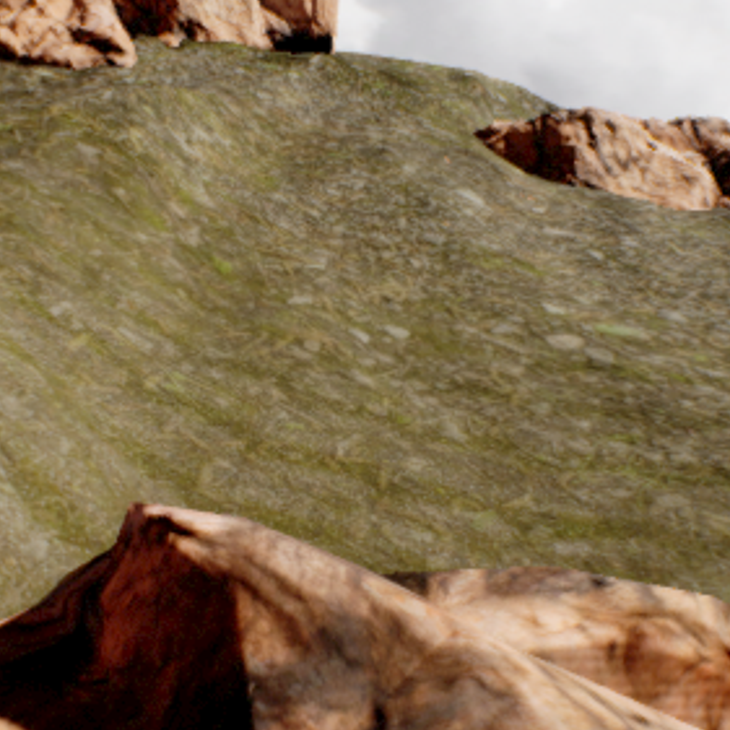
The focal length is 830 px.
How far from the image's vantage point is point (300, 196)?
39.8 metres

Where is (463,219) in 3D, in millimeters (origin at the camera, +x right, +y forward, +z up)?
(4558, 39942, 6901)

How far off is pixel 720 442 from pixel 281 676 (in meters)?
16.9

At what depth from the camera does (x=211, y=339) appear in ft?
76.7

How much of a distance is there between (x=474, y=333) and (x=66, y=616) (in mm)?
19745

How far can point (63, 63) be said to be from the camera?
6131 cm

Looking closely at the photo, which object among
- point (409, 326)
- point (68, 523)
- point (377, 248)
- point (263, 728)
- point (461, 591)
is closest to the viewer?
point (263, 728)

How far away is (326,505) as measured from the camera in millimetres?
16646

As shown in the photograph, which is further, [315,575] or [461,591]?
[461,591]

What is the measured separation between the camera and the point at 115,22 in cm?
6525

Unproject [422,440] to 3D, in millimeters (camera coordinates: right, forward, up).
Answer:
(1343, 20541, -1854)

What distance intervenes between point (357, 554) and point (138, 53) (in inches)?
2408

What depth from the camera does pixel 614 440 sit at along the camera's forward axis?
853 inches

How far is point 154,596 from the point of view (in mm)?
9029

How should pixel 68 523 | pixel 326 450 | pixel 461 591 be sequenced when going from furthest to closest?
pixel 326 450 > pixel 68 523 > pixel 461 591

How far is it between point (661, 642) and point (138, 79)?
59177 mm

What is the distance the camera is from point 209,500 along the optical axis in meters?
15.7

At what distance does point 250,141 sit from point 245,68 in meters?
23.7

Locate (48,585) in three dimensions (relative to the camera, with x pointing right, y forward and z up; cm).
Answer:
(-465, 1182, -322)

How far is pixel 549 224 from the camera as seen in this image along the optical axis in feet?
146

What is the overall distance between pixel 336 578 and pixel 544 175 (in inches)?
1997

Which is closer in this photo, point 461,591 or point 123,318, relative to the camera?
point 461,591

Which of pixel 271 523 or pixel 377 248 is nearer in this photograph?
pixel 271 523
